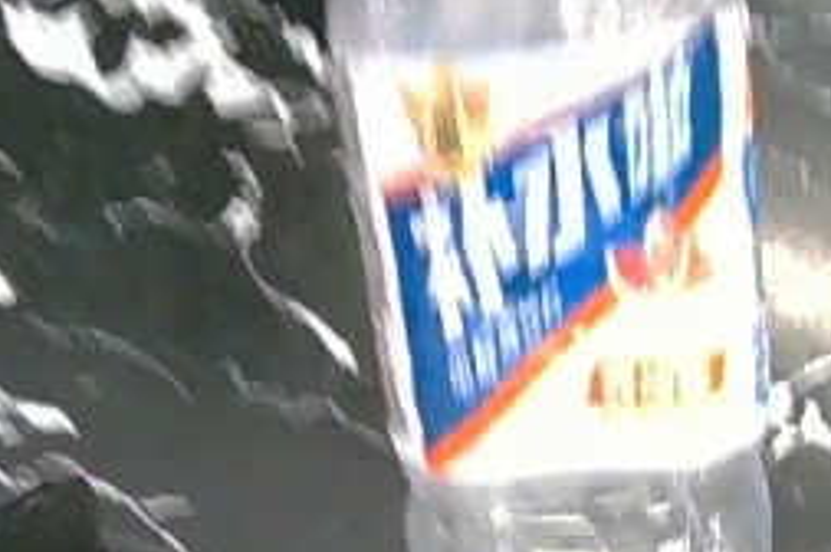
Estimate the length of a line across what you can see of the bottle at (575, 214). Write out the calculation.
Physical size ≈ 6.3 cm
Opposite edges: (359, 233), (758, 199)
Apparent size = √((758 − 359)² + (233 − 199)²) = 400 px
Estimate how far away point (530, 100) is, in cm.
18.3
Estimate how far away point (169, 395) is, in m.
0.284
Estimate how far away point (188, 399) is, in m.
0.284
